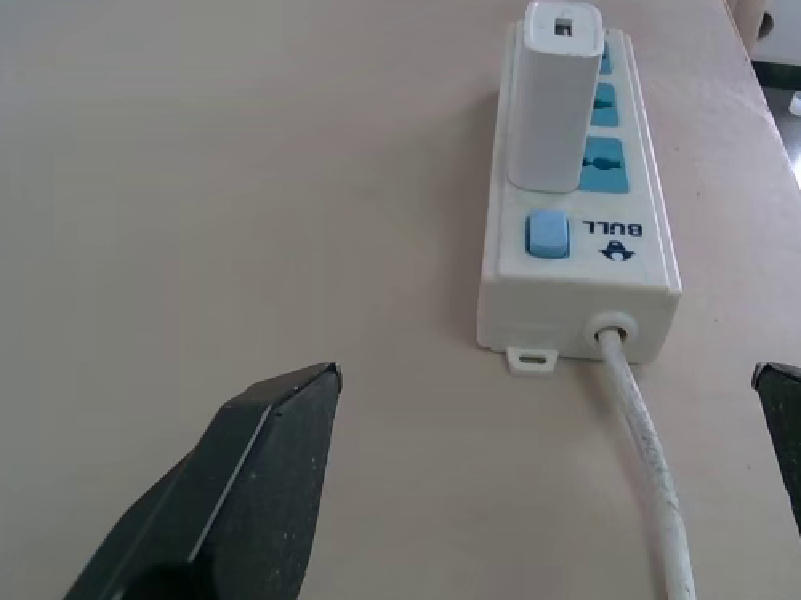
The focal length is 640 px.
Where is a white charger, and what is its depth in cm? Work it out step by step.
Location: (551, 93)
Opposite edges: (542, 190), (565, 1)
Size in pixels = sqrt((565 - 542)^2 + (190 - 1)^2) = 190 px
Actual size ≈ 5.5 cm
Depth = focal length * actual size / size in pixels = 640 * 5.5 / 190 = 18.5 cm
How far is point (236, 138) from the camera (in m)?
0.258
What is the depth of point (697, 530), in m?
0.161
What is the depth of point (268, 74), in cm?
29.1
